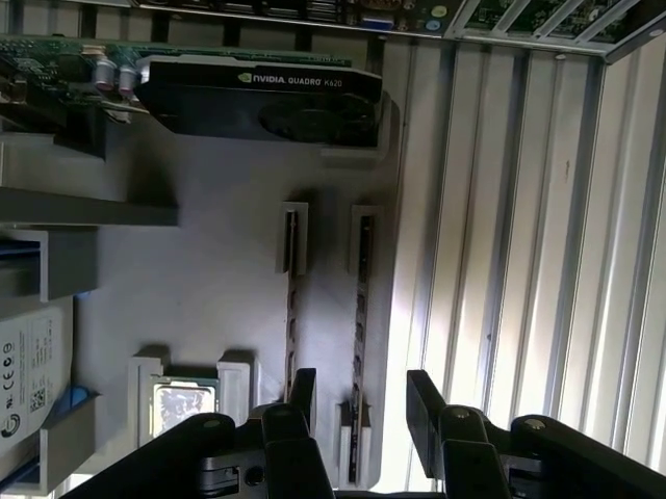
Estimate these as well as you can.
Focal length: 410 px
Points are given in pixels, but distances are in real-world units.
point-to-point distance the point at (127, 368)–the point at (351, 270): 5.3 inches
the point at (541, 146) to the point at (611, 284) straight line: 3.4 inches
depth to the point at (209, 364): 8.8 inches
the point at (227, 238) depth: 8.7 inches
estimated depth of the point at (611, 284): 9.0 inches
